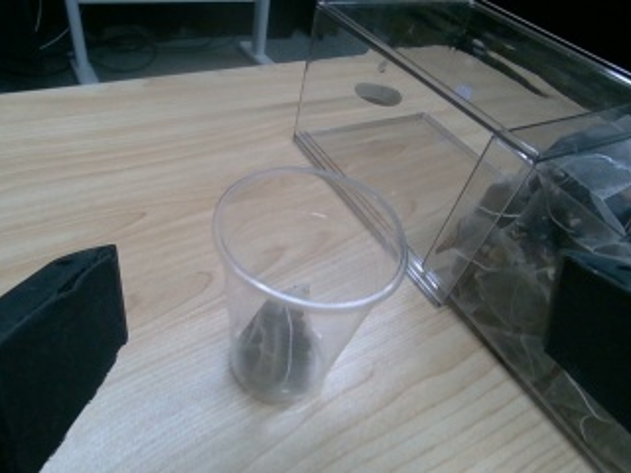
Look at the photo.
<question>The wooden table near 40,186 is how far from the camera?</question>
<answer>The camera is 0.265 metres from the wooden table near 40,186.</answer>
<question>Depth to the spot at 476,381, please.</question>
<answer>I'd estimate 0.232 metres.</answer>
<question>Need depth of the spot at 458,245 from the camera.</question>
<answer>I'd estimate 0.232 metres.</answer>
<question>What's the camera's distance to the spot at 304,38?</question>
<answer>About 2.067 metres from the camera.</answer>
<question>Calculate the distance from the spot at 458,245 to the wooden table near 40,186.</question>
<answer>roughly 0.258 metres</answer>
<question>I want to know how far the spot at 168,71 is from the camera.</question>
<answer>About 1.598 metres from the camera.</answer>
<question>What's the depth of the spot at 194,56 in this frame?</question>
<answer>About 1.728 metres.</answer>
